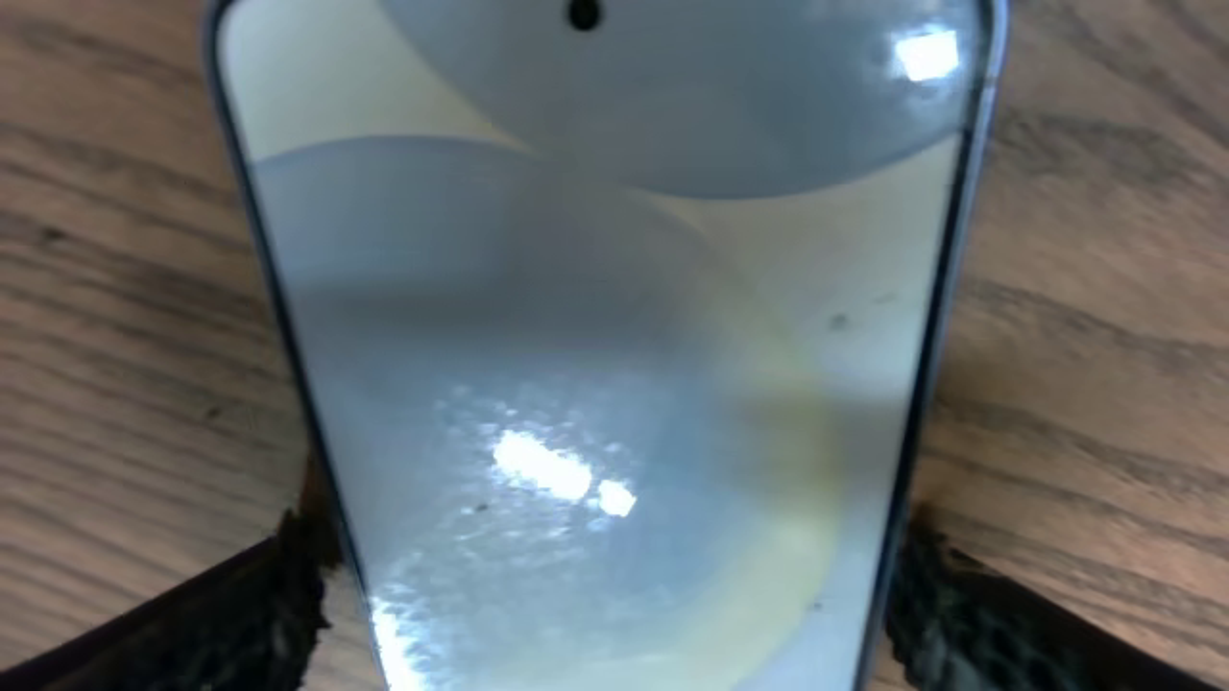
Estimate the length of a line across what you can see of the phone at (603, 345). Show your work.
True size ≈ 7.6 cm
Endpoints: (287, 345), (938, 345)
Size in pixels = 938 - 287 = 651 px
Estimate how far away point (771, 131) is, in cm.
6.0
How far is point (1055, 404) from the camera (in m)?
0.083
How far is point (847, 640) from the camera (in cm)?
8.9
